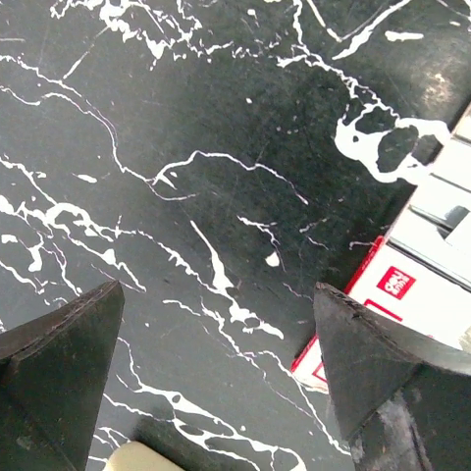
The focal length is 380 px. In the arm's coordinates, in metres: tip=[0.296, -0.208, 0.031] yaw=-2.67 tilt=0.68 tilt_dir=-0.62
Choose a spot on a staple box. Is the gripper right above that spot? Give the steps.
Staple box: at (456, 235)
Spot straight below the gripper: (234, 271)
Offset right in the picture ≈ 0.080 m
Offset up in the picture ≈ 0.028 m
Picture right, in the arm's axes = (cos(yaw), sin(yaw)) = (cos(-2.67), sin(-2.67)) = (-0.891, -0.454)
Picture up, in the arm's axes = (-sin(yaw), cos(yaw)) = (0.454, -0.891)
Move = offset right × picture right + offset up × picture up = 0.080 × (-0.891, -0.454) + 0.028 × (0.454, -0.891) = (-0.059, -0.061) m
Target = tip + move = (0.296, -0.208) + (-0.059, -0.061) = (0.237, -0.269) m
Length of the move = √((-0.059)² + (-0.061)²) = 0.085 m
Lined up (within 0.02 m)? 0.085 ≥ 0.02, so no
